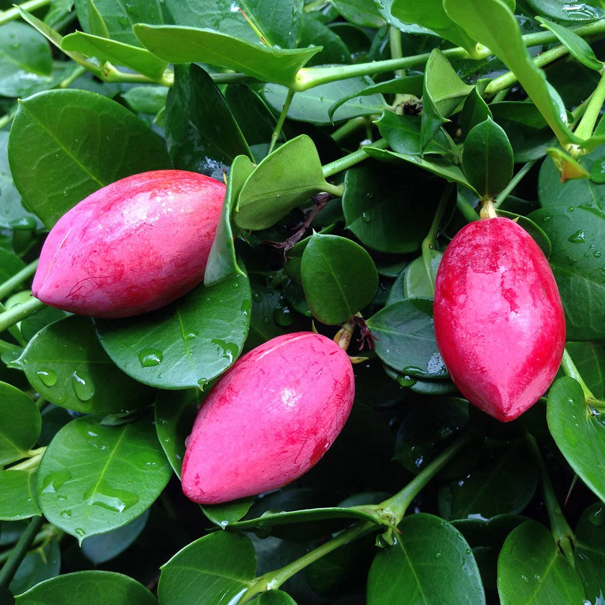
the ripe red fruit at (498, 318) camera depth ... 22.2 cm
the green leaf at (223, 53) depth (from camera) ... 23.8 cm
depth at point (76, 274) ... 23.4 cm
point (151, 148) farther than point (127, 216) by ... 3.6 cm
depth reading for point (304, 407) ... 23.4 cm
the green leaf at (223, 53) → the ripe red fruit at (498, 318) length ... 9.4 cm
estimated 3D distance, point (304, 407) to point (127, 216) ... 6.4 cm
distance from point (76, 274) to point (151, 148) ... 5.4 cm
